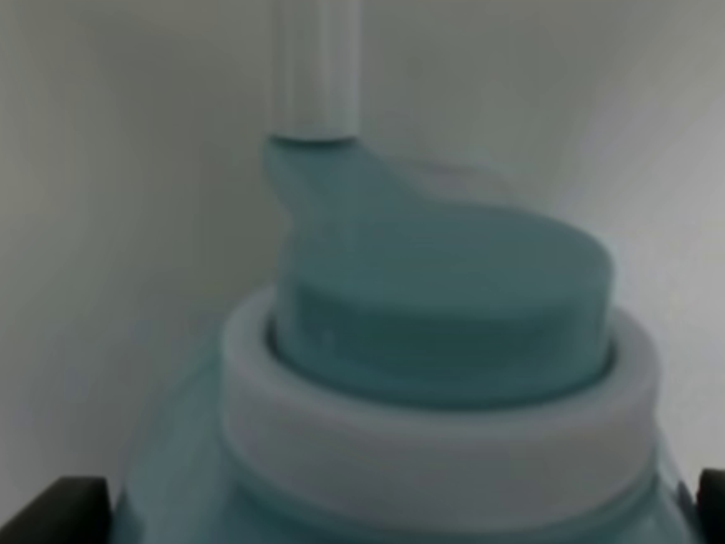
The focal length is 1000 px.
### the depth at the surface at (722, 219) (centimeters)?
15.6cm.

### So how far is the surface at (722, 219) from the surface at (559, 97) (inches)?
1.3in.

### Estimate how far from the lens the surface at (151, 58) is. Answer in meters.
0.168m.

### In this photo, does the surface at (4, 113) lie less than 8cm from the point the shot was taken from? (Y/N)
N.

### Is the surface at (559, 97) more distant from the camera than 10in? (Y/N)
N.

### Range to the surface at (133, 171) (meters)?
0.175m.

